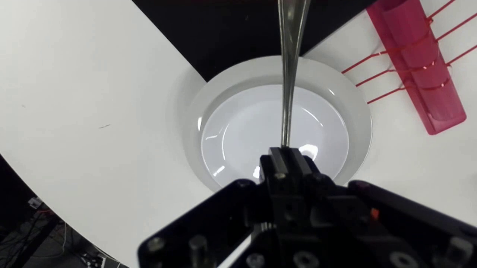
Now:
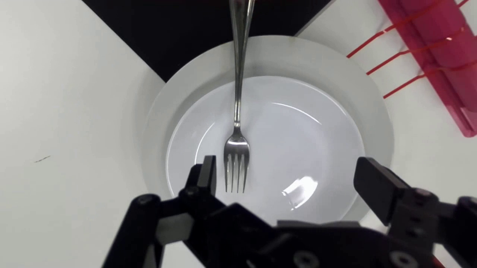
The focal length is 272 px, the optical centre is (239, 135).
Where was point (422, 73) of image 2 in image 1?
[403, 86]
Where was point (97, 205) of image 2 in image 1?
[144, 161]
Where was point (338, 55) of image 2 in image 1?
[335, 72]
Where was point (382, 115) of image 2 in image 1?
[365, 117]
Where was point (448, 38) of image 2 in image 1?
[424, 67]
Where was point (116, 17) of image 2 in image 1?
[169, 27]
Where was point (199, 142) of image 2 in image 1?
[226, 125]
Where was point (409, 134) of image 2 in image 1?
[387, 129]
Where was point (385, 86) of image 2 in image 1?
[371, 94]
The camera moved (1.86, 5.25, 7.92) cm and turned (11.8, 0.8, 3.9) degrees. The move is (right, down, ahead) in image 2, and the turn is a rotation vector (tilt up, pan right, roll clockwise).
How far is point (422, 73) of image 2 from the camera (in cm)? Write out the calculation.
In image 1: (403, 86)
Lens distortion: small
With the camera's turn undone = (403, 86) rotated by (-11.8, -0.8, -3.9) degrees = (393, 132)
Shift in y = 132 - 73 = 59 px
Pixels from centre = 132 - 135 = -3 px
Depth = (focal length × move down - pixels from centre × move ahead) / shift = (272 × 5.25 - (-3) × 7.92) / 59 = (1428 - (-23.76)) / 59 = 1451.76 / 59 = 24.6 cm
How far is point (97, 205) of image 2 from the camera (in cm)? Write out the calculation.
In image 1: (144, 161)
Lens distortion: small
With the camera's turn undone = (144, 161) rotated by (-11.8, -0.8, -3.9) degrees = (139, 227)
Shift in x = 139 - 97 = 42 px
Pixels from centre = 139 - 239 = -100 px
Depth = (focal length × move right - pixels from centre × move ahead) / shift = (272 × 1.86 - (-100) × 7.92) / 42 = (505.92 - (-792)) / 42 = 1297.92 / 42 = 30.9 cm
